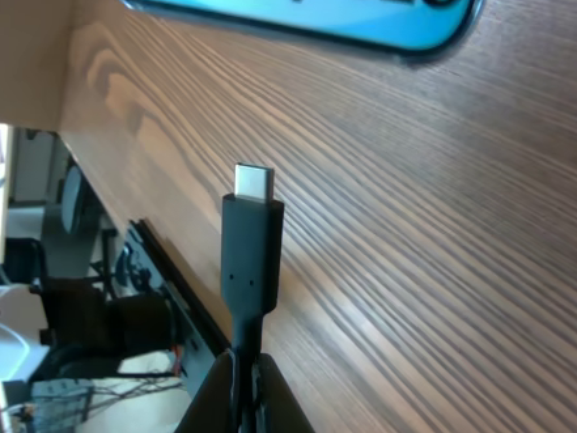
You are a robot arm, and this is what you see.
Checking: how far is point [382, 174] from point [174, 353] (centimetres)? 28.0 cm
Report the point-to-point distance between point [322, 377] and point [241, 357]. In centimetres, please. 25.6 cm
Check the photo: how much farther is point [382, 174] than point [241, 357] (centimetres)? 18.9 cm
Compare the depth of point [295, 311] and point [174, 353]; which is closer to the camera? point [295, 311]
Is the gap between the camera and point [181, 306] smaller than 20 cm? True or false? false
